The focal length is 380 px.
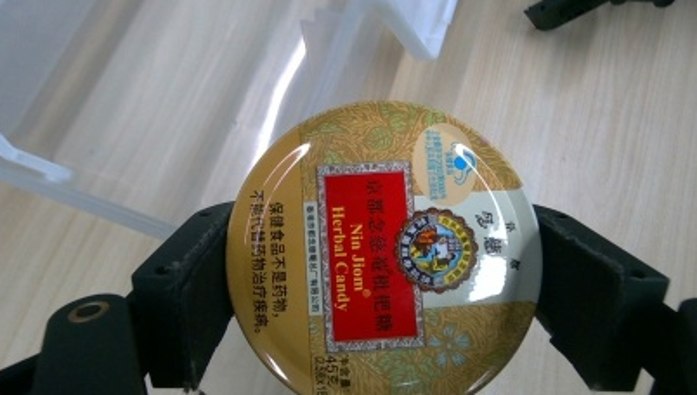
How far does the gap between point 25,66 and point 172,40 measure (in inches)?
4.09

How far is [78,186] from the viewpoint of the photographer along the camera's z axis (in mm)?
235

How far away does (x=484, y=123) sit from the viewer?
242mm

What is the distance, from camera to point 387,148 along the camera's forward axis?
7.9cm

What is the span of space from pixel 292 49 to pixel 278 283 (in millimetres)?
219

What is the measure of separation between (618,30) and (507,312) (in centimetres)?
27.4

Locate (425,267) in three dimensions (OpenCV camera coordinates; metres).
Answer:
(0.016, 0.014, 0.077)

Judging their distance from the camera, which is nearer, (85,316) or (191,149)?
(85,316)

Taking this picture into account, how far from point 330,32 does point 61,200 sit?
0.676 feet

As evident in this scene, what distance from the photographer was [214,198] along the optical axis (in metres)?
0.231

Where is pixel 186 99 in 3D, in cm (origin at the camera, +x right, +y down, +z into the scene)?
(-10.8, -6.5, 25.0)

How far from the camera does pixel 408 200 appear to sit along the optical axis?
3.08 inches

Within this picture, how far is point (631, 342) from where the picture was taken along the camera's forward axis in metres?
0.067

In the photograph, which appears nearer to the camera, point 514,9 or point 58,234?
point 58,234

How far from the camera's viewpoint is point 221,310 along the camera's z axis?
80 millimetres

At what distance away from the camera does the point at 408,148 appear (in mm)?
79

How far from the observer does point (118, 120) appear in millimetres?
247

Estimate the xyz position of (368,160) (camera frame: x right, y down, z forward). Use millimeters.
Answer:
(4, -8, 79)

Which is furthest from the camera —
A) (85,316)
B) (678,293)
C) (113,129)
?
(113,129)

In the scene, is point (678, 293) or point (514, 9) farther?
point (514, 9)

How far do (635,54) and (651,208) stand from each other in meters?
0.107

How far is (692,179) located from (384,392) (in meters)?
0.258

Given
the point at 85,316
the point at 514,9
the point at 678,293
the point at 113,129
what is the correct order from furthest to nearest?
the point at 514,9, the point at 113,129, the point at 678,293, the point at 85,316
